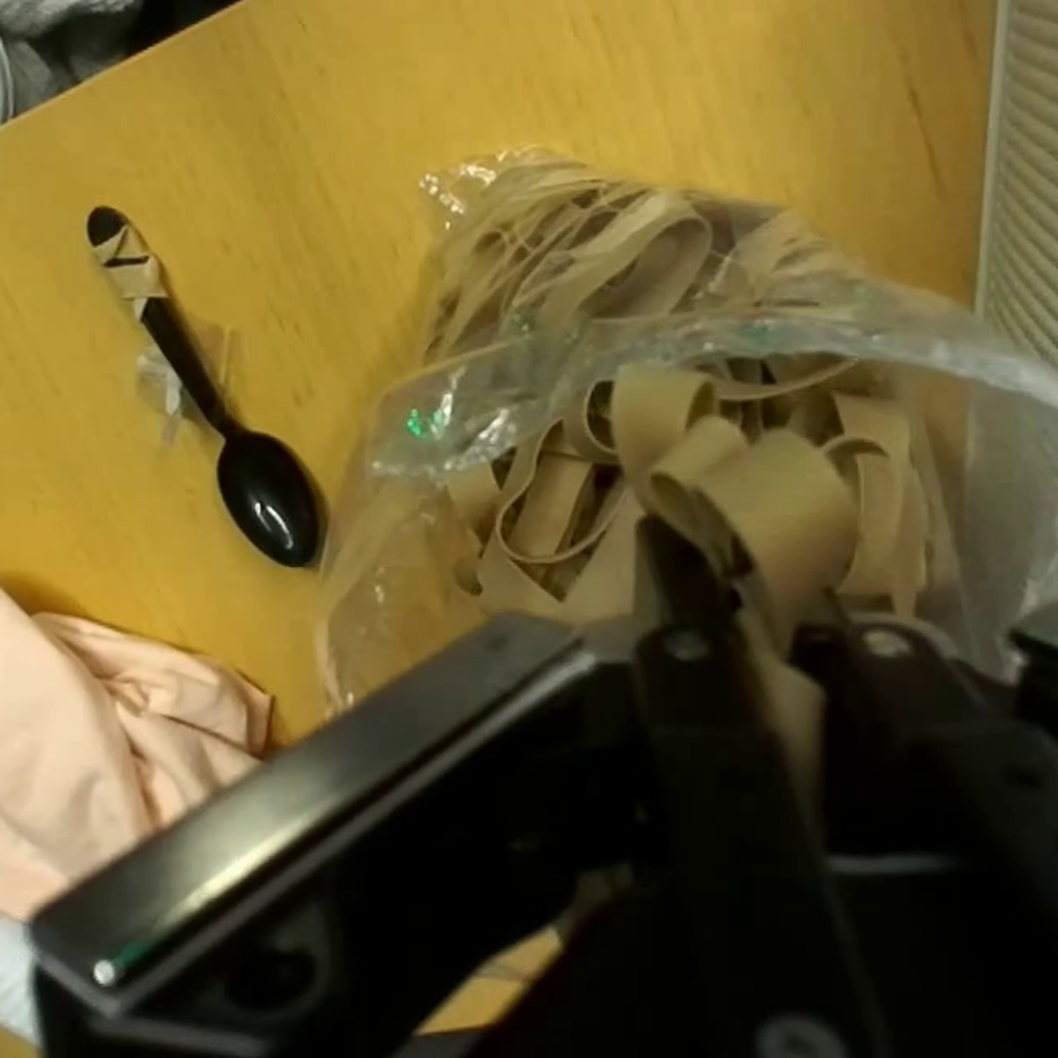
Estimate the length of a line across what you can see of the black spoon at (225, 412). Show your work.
True span ≈ 15.1 cm
Endpoints: (121, 214), (305, 565)
Apparent span = √((305 − 121)² + (565 − 214)²) = 396 px
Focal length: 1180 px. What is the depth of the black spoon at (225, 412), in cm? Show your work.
Depth = focal length × true span ÷ apparent span = 1180 × 15.1 ÷ 396 = 45.0 cm
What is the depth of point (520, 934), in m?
0.116
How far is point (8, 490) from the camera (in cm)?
51.0
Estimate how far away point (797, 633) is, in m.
0.141
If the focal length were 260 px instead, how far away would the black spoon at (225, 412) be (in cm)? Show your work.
Depth = focal length × true span ÷ apparent span = 260 × 15.1 ÷ 396 = 9.9 cm
